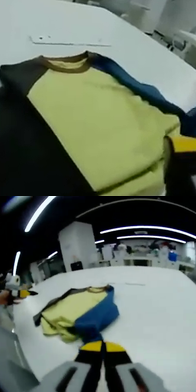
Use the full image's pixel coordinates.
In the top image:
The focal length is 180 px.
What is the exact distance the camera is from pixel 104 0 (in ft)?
8.121

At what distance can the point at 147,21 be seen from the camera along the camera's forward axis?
419.0 cm

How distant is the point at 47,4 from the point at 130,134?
801mm

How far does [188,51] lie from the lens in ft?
7.652

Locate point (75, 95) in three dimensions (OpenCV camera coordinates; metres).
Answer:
(-0.044, -0.005, 0.345)

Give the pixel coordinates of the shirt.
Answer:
[86, 135]

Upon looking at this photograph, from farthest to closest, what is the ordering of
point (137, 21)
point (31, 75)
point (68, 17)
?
point (137, 21) > point (68, 17) > point (31, 75)

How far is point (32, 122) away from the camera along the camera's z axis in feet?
0.783

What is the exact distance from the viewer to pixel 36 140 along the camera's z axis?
22.1 cm

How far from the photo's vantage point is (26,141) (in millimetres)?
216

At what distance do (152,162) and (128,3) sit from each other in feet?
9.152

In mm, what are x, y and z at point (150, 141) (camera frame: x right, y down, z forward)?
(87, 75, 289)

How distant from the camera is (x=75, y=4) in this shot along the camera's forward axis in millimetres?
1032

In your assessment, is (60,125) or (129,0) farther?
(129,0)

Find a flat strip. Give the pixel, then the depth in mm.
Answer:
[69,41], 538 mm

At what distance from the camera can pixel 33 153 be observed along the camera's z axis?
8.16 inches

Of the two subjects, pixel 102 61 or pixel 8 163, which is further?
pixel 102 61

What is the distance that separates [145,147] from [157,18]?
485.0 cm

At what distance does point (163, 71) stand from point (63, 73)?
0.399m
